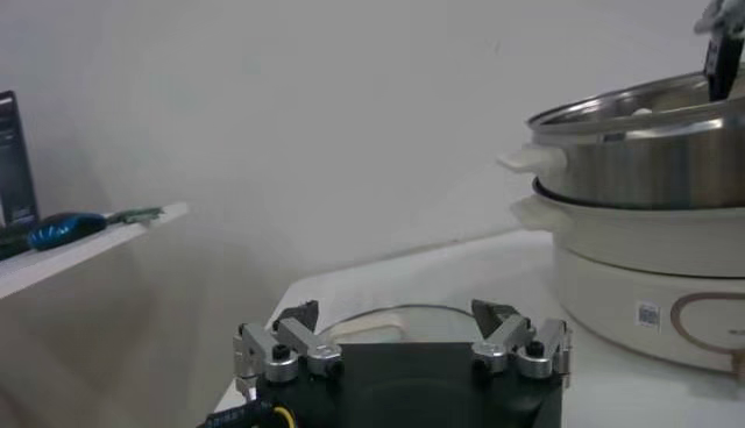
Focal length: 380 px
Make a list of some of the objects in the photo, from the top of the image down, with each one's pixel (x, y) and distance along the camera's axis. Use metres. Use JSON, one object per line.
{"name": "stainless steel steamer pot", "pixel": [659, 144], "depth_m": 0.269}
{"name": "white electric cooker", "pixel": [639, 192], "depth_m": 0.290}
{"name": "blue computer mouse", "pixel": [59, 229], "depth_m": 0.497}

